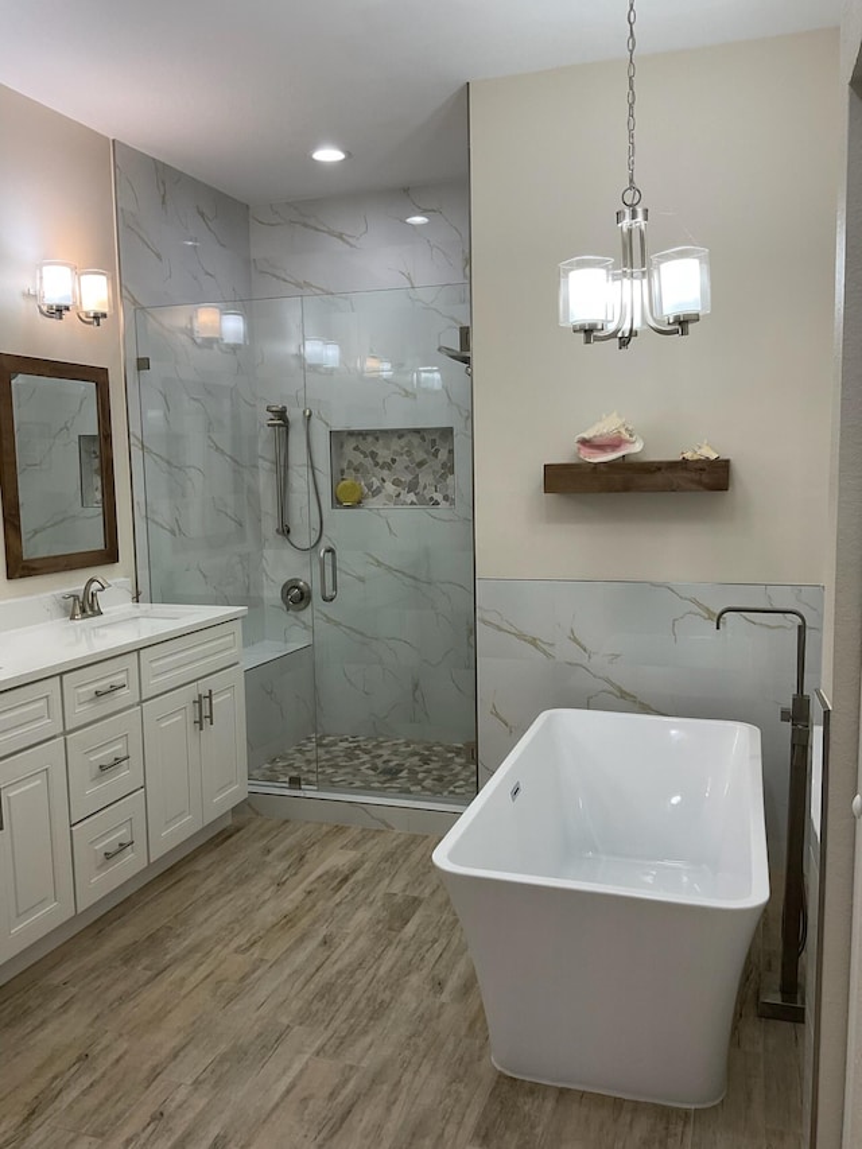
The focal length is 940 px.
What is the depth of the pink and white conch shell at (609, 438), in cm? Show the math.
Edges: (581, 460), (632, 427)
Real span ≈ 22.0 cm
Span in pixels = sqrt((632 - 581)^2 + (460 - 427)^2) = 61 px
Distance = focal length * real span / span in pixels = 940 * 22.0 / 61 = 339.0 cm
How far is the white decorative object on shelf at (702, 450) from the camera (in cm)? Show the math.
Edges: (680, 455), (720, 455)
Real span ≈ 13.9 cm
Span in pixels = 720 - 680 = 40 px
Distance = focal length * real span / span in pixels = 940 * 13.9 / 40 = 326.6 cm
